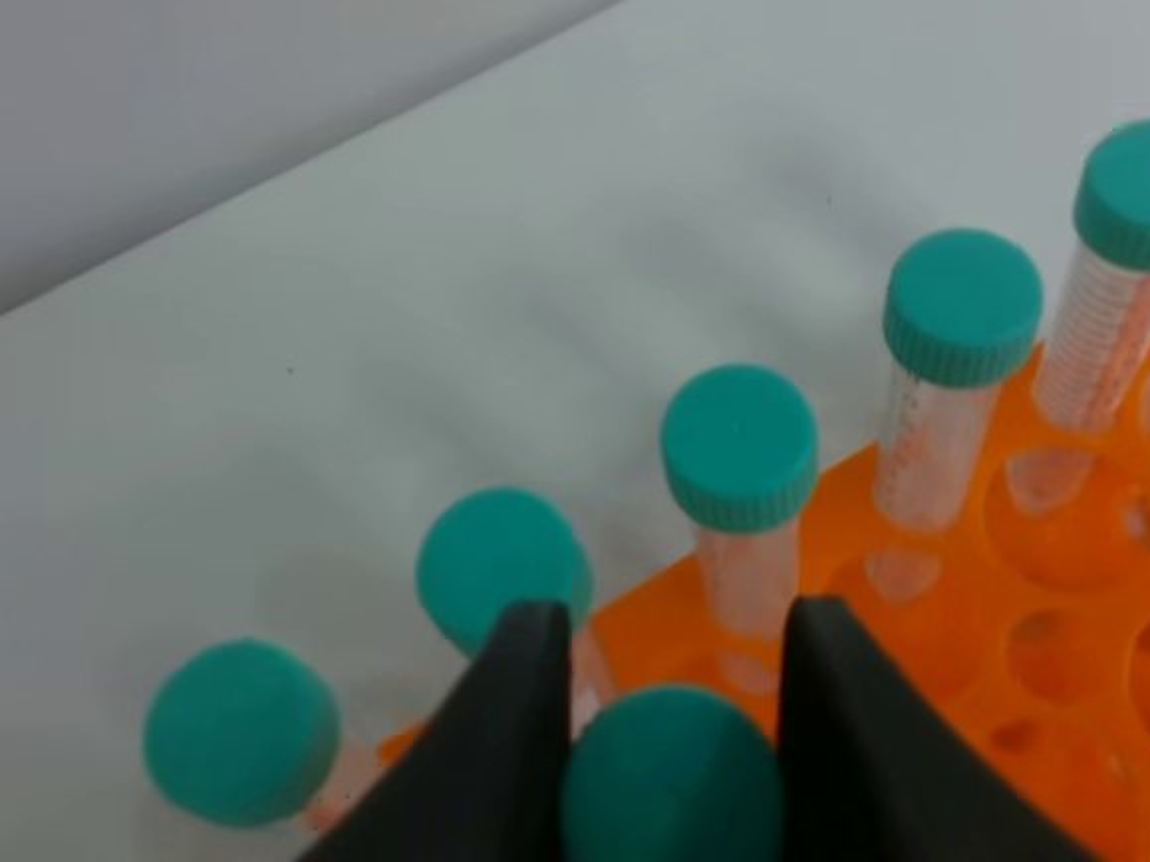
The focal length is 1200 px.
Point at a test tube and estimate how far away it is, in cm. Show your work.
Location: (668, 783)
Edges: (567, 773), (777, 773)
Apparent span = 777 - 567 = 210 px
Physical span: about 1.9 cm
Depth = focal length * physical span / apparent span = 1200 * 1.9 / 210 = 10.9 cm
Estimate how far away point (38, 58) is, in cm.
30.6
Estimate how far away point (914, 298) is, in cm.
17.1
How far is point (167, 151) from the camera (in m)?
0.348
